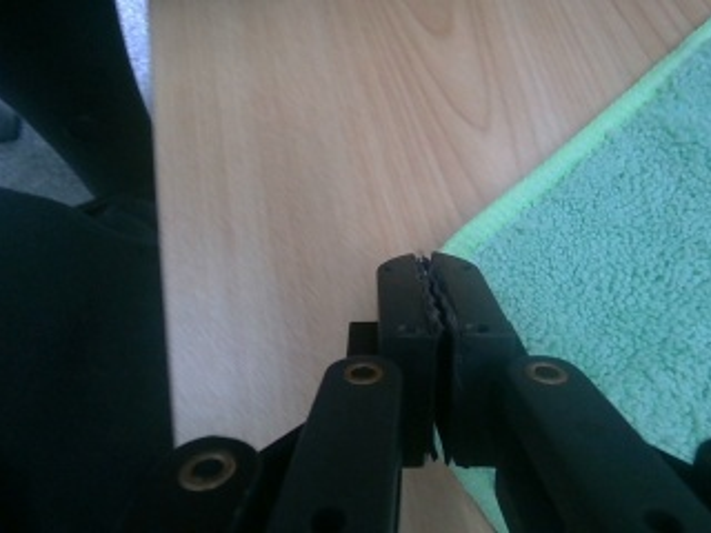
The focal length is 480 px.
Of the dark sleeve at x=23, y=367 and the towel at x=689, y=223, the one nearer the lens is the towel.
